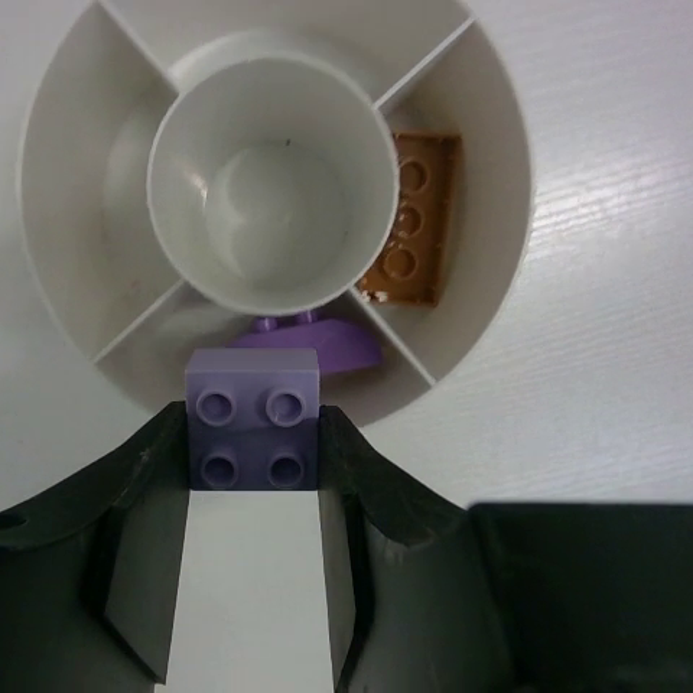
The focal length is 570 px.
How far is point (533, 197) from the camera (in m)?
0.157
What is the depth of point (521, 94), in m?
0.237
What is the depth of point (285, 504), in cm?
27.0
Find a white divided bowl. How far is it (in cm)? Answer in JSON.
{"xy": [132, 72], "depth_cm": 19.8}
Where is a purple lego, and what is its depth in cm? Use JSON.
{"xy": [253, 397], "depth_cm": 13.4}
